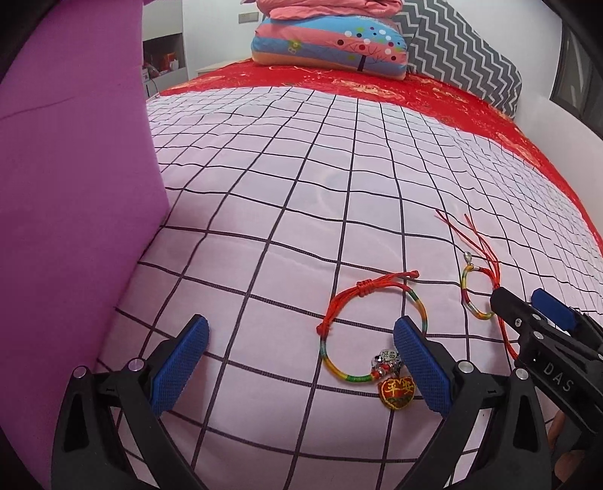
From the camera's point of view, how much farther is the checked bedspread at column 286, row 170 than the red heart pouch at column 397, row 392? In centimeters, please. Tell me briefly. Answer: 10.9 cm, approximately.
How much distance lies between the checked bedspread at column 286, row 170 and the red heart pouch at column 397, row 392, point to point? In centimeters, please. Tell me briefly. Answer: Just about 19.9 cm.
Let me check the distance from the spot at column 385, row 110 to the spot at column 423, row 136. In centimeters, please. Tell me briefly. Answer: roughly 10.9 cm
